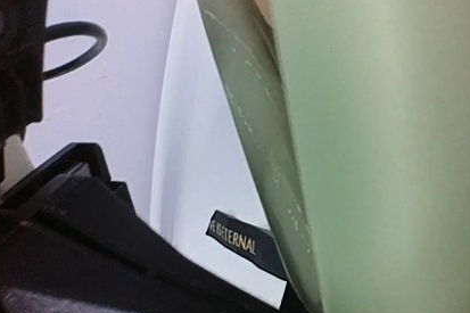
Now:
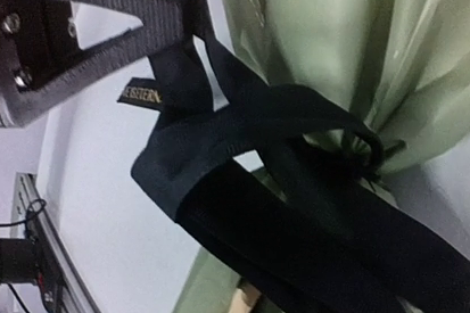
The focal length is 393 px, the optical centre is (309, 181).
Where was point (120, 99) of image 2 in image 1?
[208, 232]
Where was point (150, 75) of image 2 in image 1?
[231, 211]
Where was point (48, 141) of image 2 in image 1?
hidden
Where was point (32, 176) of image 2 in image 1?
hidden
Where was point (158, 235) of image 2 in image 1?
out of view
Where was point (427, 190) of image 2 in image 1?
out of view
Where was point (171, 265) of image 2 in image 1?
out of view
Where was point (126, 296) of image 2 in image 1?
out of view
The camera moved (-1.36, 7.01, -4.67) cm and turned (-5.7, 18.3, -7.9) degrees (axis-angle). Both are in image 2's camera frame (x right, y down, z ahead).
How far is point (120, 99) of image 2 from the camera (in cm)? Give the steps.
In image 1: (208, 232)
Lens distortion: too large to triangulate
Depth by eye ≈ 34.2 cm
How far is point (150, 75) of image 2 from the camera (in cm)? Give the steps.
In image 1: (231, 211)
Lens distortion: too large to triangulate
Depth by eye ≈ 30.5 cm
